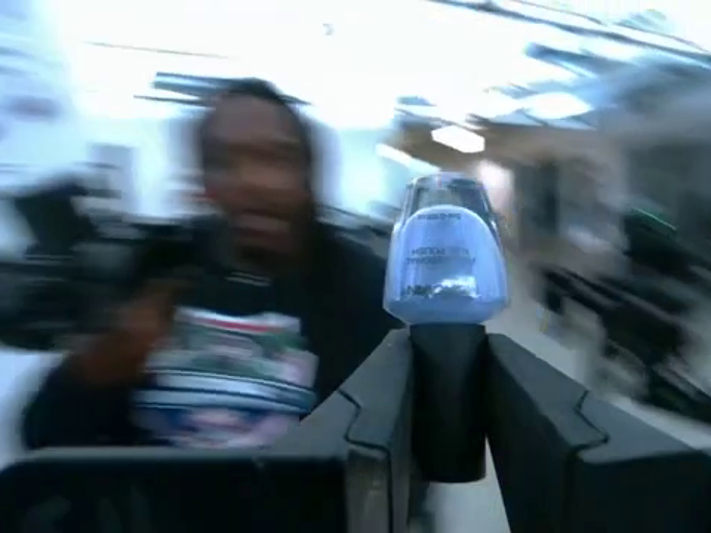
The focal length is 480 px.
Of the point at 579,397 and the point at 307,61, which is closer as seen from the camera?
the point at 579,397

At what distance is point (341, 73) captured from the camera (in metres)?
2.763

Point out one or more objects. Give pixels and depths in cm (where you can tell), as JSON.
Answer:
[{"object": "blurred person", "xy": [240, 296]}, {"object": "pale blue nail polish bottle", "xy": [446, 265], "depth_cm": 9.0}]

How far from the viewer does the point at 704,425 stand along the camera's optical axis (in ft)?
2.039

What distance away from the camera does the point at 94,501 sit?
3.8 centimetres

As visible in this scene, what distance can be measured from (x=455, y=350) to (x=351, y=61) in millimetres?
2930

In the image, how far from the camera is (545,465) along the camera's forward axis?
0.064m

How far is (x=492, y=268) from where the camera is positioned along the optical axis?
93mm

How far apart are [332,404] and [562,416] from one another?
0.107ft

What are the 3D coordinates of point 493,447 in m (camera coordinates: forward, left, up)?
(0.087, -0.026, -0.034)

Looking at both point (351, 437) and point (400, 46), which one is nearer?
point (351, 437)

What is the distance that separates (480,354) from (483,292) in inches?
0.50

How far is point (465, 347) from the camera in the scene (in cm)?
9.1

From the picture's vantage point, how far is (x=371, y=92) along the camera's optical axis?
2779 millimetres

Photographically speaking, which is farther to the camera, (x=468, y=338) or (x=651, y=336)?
(x=651, y=336)

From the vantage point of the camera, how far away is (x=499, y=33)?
275.8 centimetres

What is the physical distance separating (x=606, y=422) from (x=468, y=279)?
3.6cm

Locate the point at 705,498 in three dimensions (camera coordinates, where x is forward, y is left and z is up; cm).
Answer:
(3.4, -2.7, -1.8)
